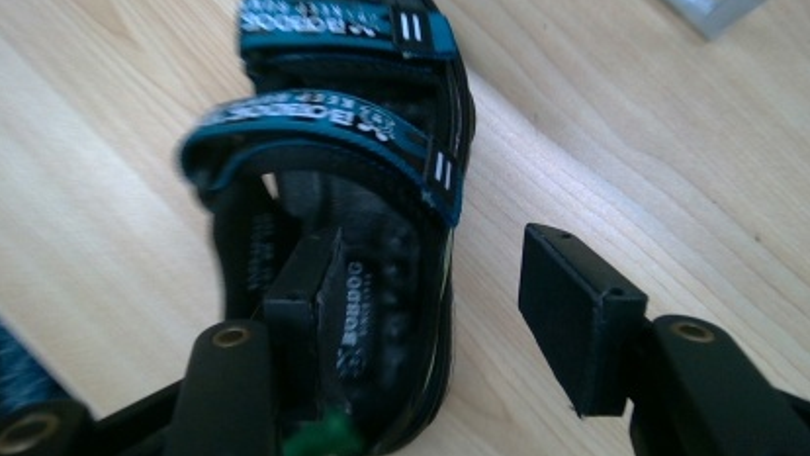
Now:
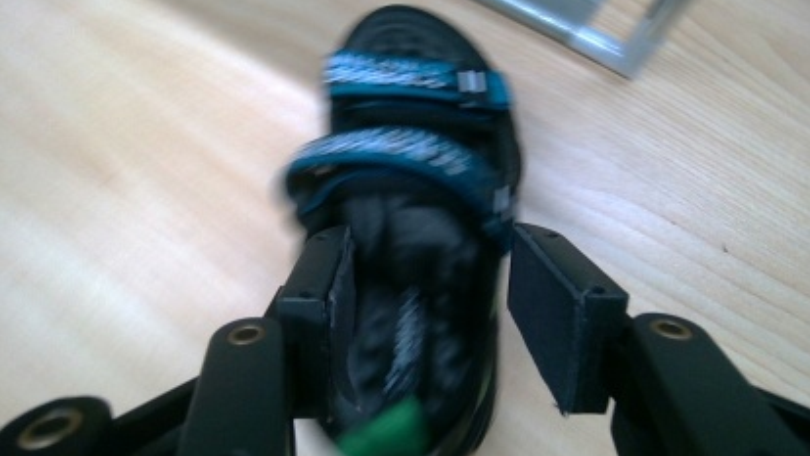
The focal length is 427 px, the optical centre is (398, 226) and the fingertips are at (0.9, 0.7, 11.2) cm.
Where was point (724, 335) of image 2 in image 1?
[734, 322]
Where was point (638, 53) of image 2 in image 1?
[726, 12]
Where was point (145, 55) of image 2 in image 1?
out of view
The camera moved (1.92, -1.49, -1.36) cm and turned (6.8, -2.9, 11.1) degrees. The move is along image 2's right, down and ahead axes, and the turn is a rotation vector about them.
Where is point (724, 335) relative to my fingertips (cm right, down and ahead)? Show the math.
Match in image 1: (734, 322)
Lens distortion: small
Without the rotation = (734, 322) rotated by (-6.8, 2.9, -11.1) degrees = (798, 308)
Parallax in x = 798 − 724 = 74 px
Pixels from centre = 798 − 398 = 400 px
Depth = (focal length × move right − pixels from centre × move ahead) ÷ parallax = (427 × 1.92 − 400 × (-1.36)) ÷ 74 = (819.84 − (-544)) ÷ 74 = 1363.84 ÷ 74 = 18.4 cm
Right of the camera ≈ 14.2 cm
Down from the camera ≈ 4.8 cm
From the fingertips = (right, down, depth) − fingertips = (14.2, 4.8, 18.4) − (0.9, 0.7, 11.2) = (13.3, 4.1, 7.2) cm
Is that point where the fingertips would close? no
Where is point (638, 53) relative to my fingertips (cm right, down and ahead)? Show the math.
Match in image 1: (726, 12)
Lens distortion: small
Without the rotation = (726, 12) rotated by (-6.8, 2.9, -11.1) degrees = (698, 7)
Parallax in x = 698 − 638 = 60 px
Pixels from centre = 698 − 398 = 300 px
Depth = (focal length × move right − pixels from centre × move ahead) ÷ parallax = (427 × 1.92 − 300 × (-1.36)) ÷ 60 = (819.84 − (-408)) ÷ 60 = 1227.84 ÷ 60 = 20.5 cm
Right of the camera ≈ 11.7 cm
Down from the camera ≈ -8.4 cm
From the fingertips = (right, down, depth) − fingertips = (11.7, -8.4, 20.5) − (0.9, 0.7, 11.2) = (10.8, -9.1, 9.3) cm
Is that point where the fingertips would close? no
